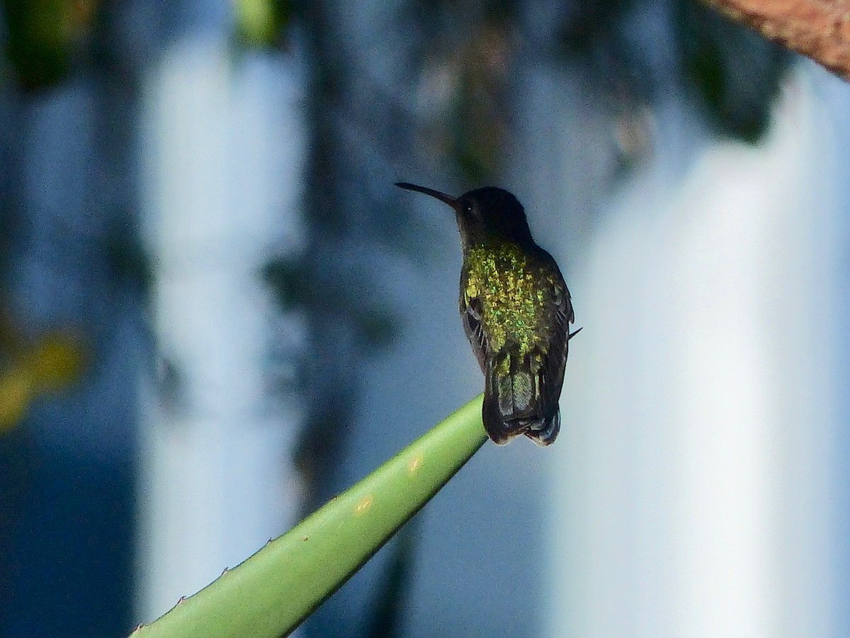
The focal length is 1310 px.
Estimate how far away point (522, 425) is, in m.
0.315
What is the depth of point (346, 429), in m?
0.501
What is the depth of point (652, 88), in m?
0.496
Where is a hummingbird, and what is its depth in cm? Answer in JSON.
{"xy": [510, 315], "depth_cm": 36.1}
